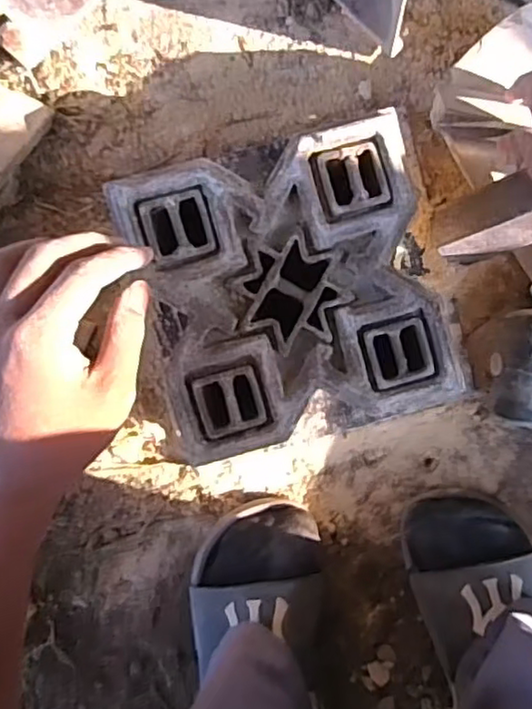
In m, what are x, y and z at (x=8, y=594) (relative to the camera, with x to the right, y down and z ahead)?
(-0.130, 0.123, 0.347)

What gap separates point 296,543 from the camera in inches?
21.28

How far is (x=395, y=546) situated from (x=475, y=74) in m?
0.410

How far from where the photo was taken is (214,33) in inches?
21.01

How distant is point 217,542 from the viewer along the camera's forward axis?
0.567 meters

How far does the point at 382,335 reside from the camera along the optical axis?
1.389ft

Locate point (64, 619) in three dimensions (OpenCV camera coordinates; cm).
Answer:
(-17.6, 23.6, 59.8)

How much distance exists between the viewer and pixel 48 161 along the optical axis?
21.95 inches

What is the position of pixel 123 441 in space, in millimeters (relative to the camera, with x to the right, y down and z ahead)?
(-122, 76, 578)

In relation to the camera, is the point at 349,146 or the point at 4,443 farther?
the point at 349,146

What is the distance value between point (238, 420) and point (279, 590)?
0.606 ft

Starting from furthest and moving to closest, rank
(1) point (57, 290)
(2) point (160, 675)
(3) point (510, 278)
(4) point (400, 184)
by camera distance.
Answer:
(2) point (160, 675)
(3) point (510, 278)
(4) point (400, 184)
(1) point (57, 290)

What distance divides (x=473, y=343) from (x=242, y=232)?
0.240 m

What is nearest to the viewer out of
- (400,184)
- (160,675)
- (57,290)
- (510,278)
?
(57,290)

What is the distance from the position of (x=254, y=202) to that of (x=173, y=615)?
0.391m

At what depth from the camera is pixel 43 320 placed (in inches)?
13.10

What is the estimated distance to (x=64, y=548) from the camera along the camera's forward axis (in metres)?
0.594

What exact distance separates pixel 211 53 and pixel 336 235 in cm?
22.9

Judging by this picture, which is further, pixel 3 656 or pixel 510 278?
pixel 510 278

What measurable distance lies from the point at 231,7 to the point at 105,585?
514 millimetres

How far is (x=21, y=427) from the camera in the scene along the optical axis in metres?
0.339

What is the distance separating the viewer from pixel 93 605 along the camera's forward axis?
599mm

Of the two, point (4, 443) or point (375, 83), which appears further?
point (375, 83)
